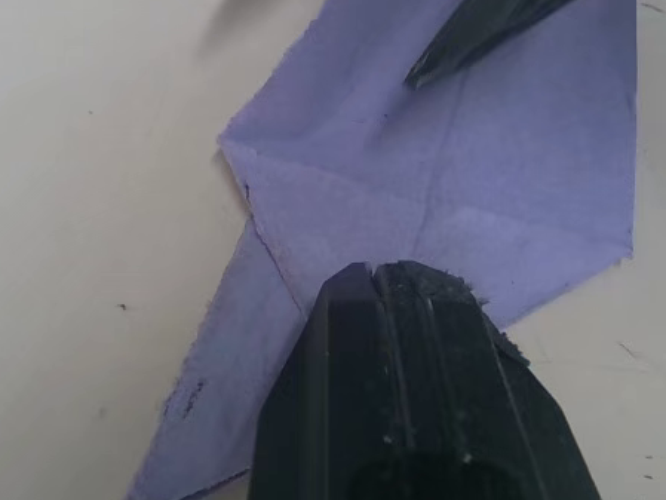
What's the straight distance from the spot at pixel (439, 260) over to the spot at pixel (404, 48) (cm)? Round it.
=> Estimated: 5 cm.
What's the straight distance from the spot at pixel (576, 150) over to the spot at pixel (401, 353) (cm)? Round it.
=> Estimated: 8 cm.
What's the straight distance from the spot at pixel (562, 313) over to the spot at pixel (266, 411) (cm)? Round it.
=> Estimated: 6 cm.
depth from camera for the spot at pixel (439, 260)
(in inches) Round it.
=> Close to 4 in.
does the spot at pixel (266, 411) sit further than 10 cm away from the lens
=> nope
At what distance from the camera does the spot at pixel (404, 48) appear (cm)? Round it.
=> Estimated at 12 cm.
